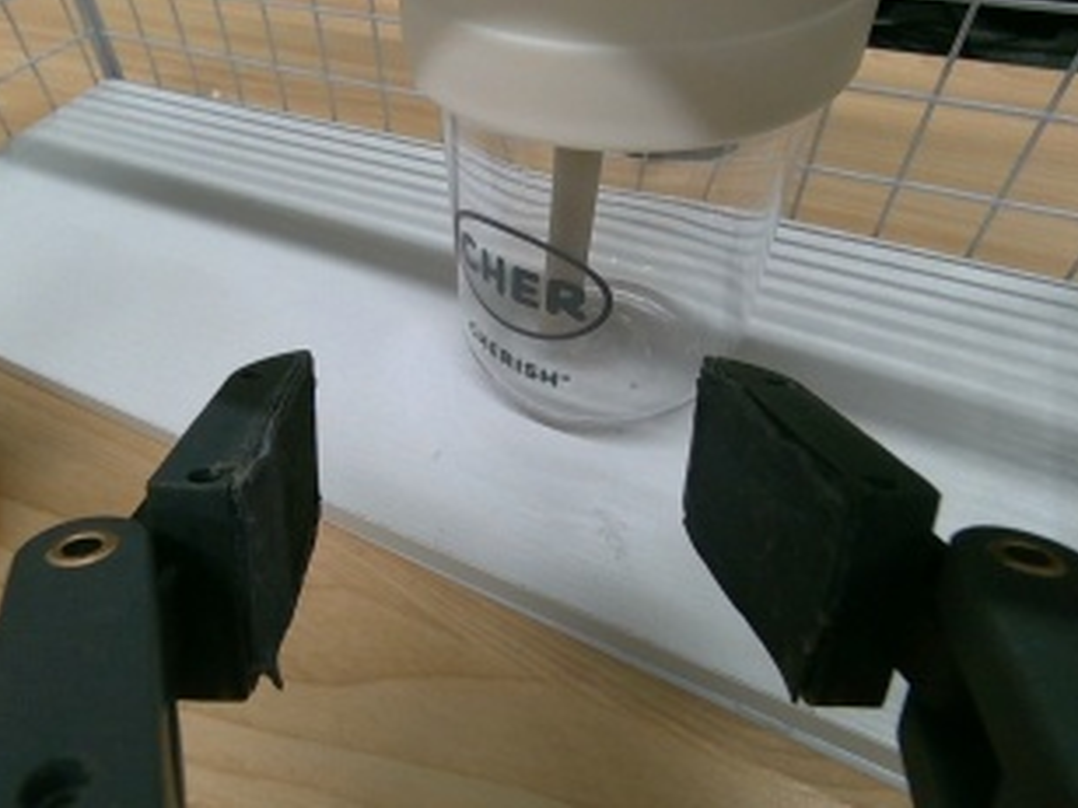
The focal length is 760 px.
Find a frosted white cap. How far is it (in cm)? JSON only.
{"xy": [659, 61], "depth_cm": 11.1}
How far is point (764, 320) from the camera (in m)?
0.212
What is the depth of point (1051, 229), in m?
0.250
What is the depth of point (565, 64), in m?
0.114
